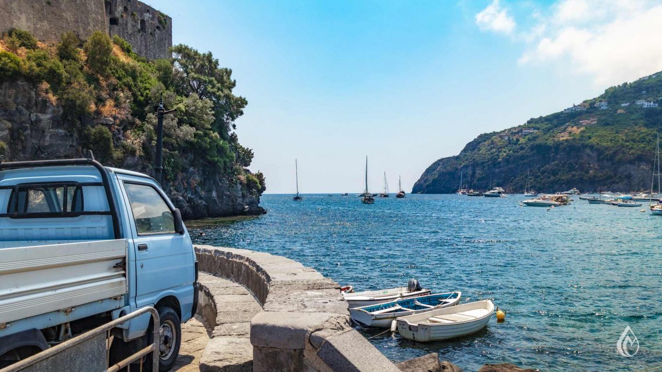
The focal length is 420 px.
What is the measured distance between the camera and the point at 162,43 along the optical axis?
70.7m

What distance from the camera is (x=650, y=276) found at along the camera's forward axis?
24.6 m

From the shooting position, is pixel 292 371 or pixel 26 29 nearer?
pixel 292 371

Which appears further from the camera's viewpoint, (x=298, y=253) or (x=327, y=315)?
(x=298, y=253)

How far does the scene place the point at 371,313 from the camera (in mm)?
16016

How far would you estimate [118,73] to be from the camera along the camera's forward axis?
4916 centimetres

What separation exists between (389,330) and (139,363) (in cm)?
1288

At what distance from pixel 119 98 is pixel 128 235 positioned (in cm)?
4825

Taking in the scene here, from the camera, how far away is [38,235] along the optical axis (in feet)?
13.9

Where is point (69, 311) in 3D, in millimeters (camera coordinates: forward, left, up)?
(3303, 2034, -977)

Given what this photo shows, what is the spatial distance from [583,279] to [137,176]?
85.0 feet

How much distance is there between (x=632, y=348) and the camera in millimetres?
13898

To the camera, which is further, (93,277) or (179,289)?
(179,289)

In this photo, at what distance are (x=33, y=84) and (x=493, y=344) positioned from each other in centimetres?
4254

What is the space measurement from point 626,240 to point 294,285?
46.1 m

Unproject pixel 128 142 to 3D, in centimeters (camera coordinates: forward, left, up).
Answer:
(4388, 2095, 451)

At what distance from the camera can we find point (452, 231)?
51938 millimetres

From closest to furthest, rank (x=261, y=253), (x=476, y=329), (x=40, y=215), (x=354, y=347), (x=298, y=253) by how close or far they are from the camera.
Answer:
(x=354, y=347) → (x=40, y=215) → (x=261, y=253) → (x=476, y=329) → (x=298, y=253)

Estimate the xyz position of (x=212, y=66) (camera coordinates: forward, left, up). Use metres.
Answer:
(60.16, 16.85, 16.98)

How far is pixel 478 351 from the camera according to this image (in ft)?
45.5

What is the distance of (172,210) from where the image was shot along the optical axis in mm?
5039

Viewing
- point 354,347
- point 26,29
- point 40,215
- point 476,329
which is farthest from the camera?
point 26,29

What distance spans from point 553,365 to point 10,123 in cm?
4229
